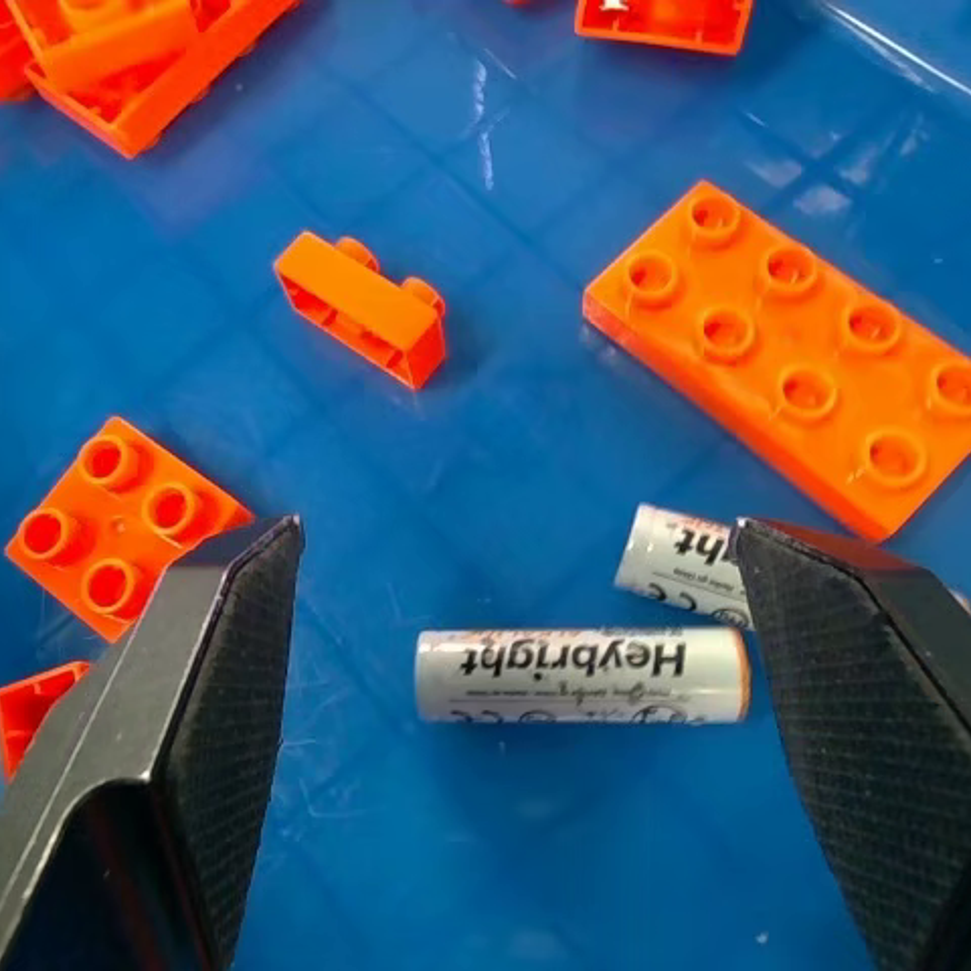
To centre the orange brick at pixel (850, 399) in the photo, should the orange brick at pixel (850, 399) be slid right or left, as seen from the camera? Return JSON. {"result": "left"}
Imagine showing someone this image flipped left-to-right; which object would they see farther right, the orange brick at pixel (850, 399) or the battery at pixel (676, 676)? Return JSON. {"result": "the battery"}
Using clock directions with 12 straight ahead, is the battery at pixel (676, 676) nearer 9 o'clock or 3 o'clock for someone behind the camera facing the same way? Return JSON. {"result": "3 o'clock"}
